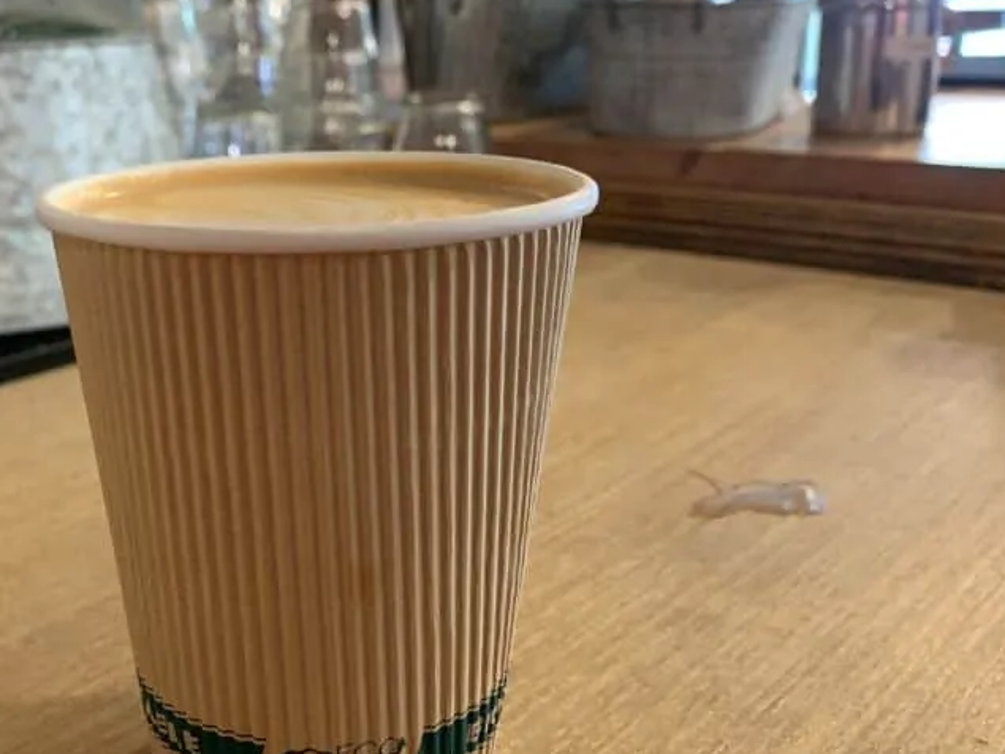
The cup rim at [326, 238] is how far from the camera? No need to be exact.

30 cm

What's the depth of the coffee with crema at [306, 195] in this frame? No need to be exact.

35 cm

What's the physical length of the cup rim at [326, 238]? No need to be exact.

9 cm

